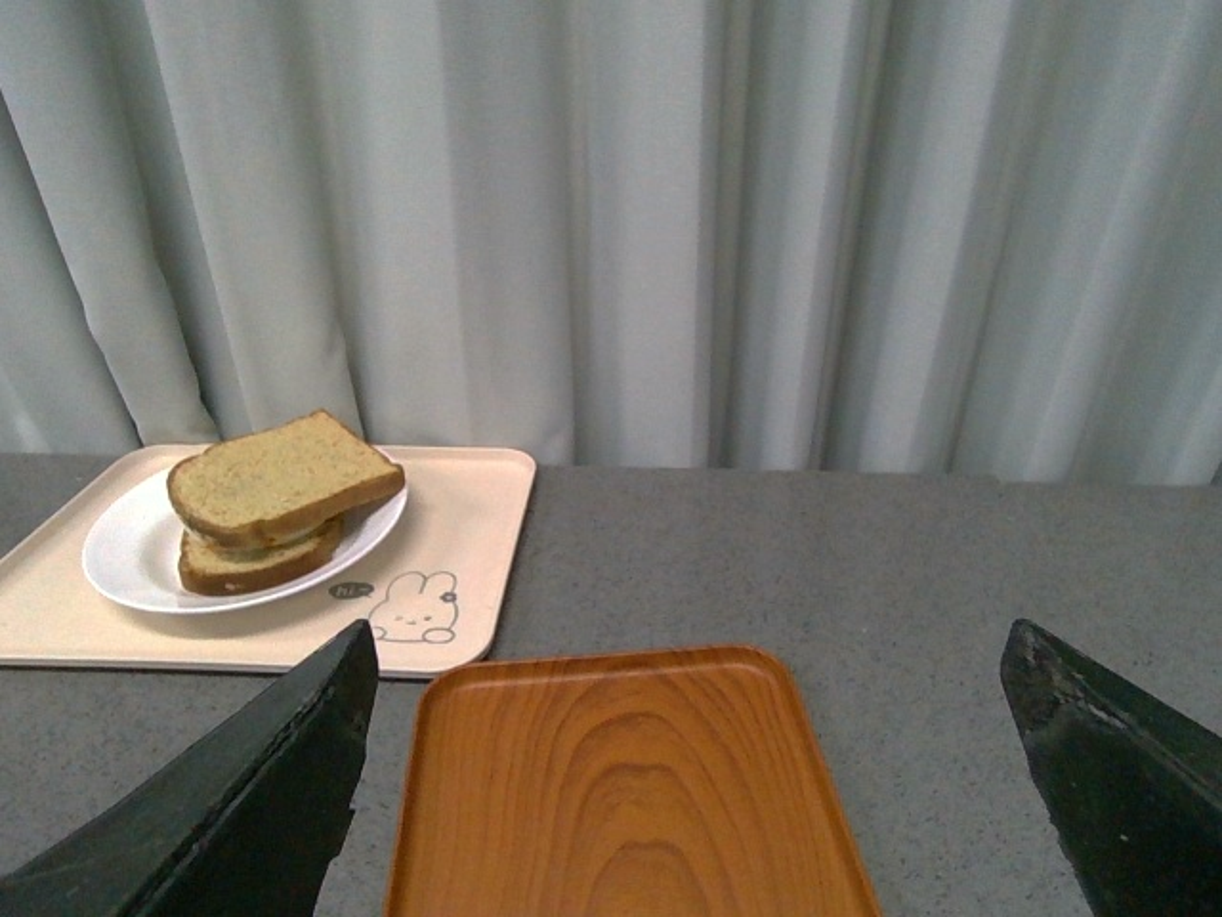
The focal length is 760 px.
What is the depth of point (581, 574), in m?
0.56
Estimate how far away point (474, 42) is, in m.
0.51
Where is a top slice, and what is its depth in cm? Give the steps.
Position in the image: (264, 488)
Opposite edges: (181, 516), (376, 451)
Span in pixels = √((376 − 181)² + (516 − 451)²) = 206 px
Actual span ≈ 13.6 cm
Depth = focal length × actual span / span in pixels = 760 × 13.6 / 206 = 50.2 cm
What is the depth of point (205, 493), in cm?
51.4
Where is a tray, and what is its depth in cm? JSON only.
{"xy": [634, 782], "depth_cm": 40.1}
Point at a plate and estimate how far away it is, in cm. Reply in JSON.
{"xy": [128, 558], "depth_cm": 56.1}
